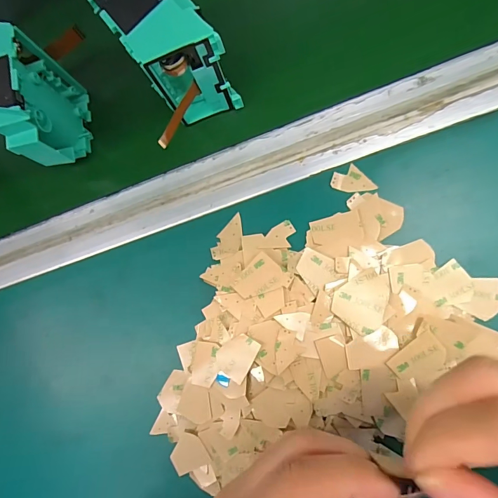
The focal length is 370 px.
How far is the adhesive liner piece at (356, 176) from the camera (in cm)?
22.6
